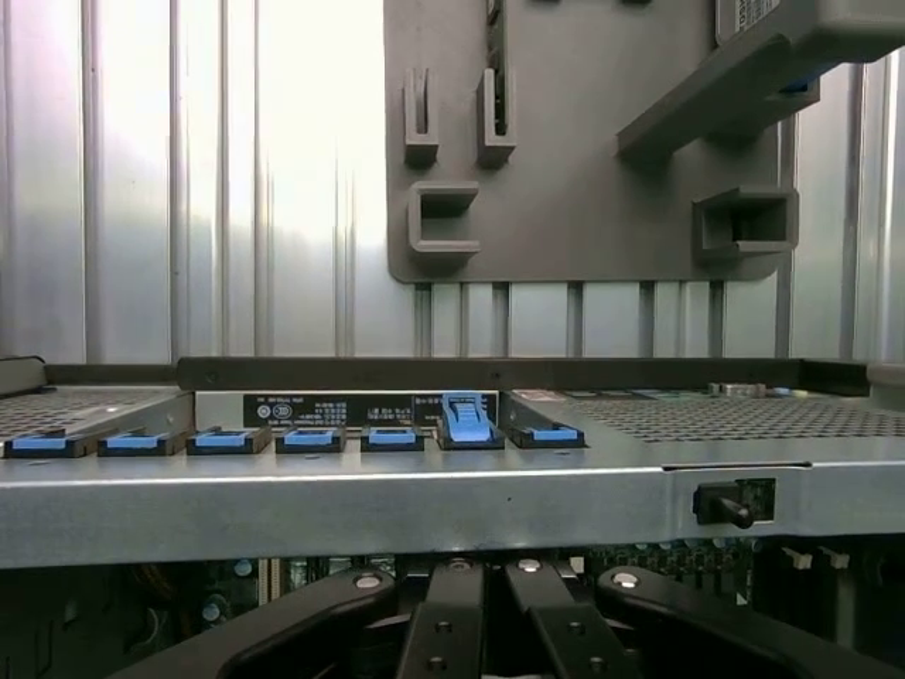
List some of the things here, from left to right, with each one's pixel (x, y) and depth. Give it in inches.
- blue latch: [38, 443]; 5.1 in
- blue latch: [122, 442]; 5.2 in
- blue latch: [218, 439]; 5.3 in
- blue latch: [297, 437]; 5.4 in
- blue latch: [395, 436]; 5.5 in
- blue latch: [465, 419]; 6.0 in
- gray plastic panel: [536, 123]; 11.3 in
- blue latch: [560, 434]; 5.7 in
- gray metal server chassis: [621, 488]; 4.8 in
- black knob: [733, 512]; 4.7 in

